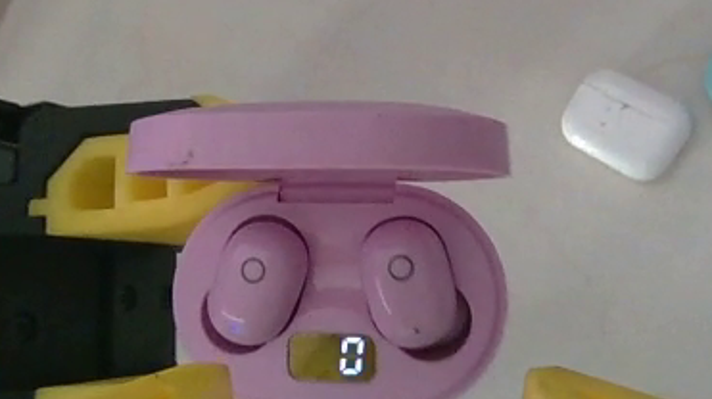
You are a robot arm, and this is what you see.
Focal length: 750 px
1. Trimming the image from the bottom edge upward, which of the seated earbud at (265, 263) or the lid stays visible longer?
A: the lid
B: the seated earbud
A: the lid
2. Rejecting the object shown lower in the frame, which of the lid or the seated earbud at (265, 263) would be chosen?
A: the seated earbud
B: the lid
B: the lid
